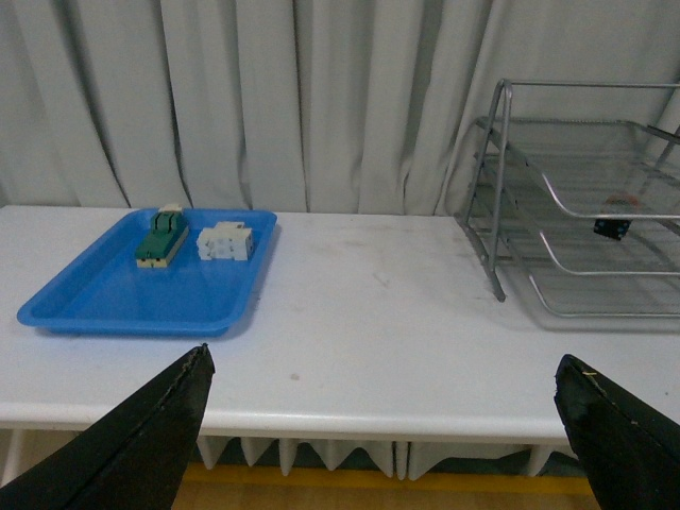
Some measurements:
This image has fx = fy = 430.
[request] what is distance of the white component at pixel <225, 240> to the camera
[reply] ~63.7 cm
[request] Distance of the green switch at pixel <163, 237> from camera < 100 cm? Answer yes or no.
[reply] yes
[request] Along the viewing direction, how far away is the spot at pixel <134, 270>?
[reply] ~62.5 cm
